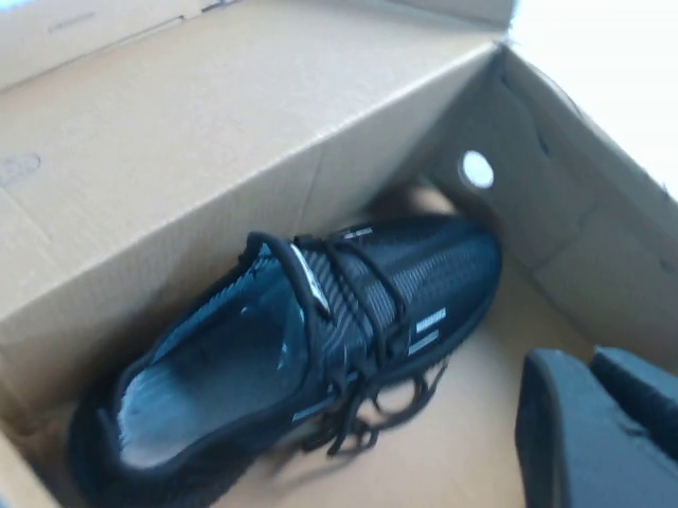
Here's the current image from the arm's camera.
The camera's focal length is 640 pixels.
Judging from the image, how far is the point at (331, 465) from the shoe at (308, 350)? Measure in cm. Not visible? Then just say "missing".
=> About 9.2 centimetres.
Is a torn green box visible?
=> No.
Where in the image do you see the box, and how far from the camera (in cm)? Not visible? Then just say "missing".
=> (160, 159), 29.7 centimetres
